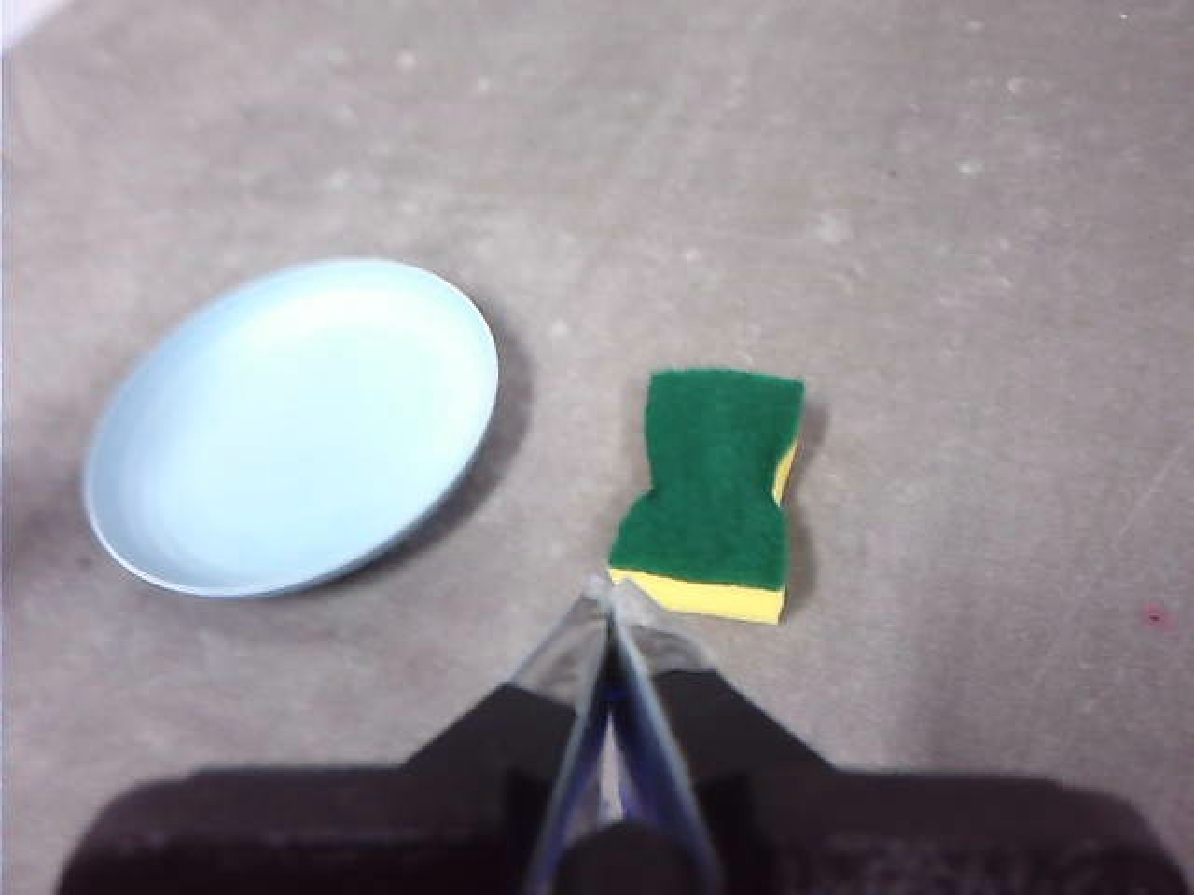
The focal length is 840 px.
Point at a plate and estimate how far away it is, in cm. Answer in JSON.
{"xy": [288, 424], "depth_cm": 42.0}
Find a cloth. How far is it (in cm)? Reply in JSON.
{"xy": [711, 489], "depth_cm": 32.6}
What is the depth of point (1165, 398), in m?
0.356
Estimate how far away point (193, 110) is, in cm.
63.3
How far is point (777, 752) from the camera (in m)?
0.083
